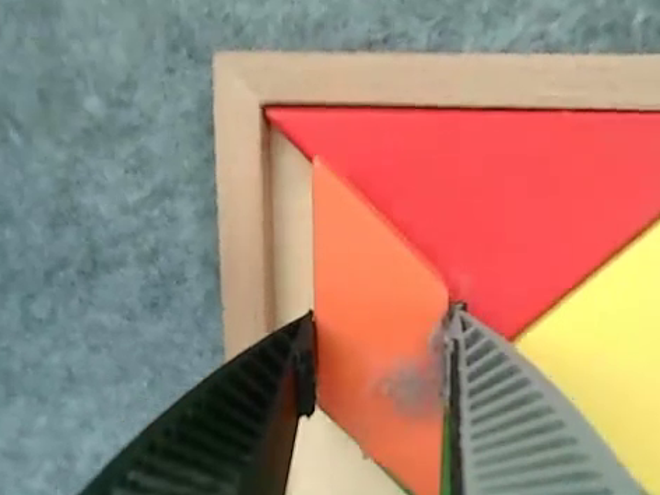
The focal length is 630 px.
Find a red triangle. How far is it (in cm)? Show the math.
Position in the image: (518, 200)
Endpoints: (515, 334), (518, 112)
Apparent size = √((518 − 515)² + (334 − 112)²) = 222 px
True size ≈ 4.5 cm
Distance from the camera = focal length × true size / apparent size = 630 × 4.5 / 222 = 12.8 cm
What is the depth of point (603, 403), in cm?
13.1
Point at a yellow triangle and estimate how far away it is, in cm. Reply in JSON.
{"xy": [650, 347], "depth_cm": 12.8}
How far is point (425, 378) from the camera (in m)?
0.13
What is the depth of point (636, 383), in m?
0.13
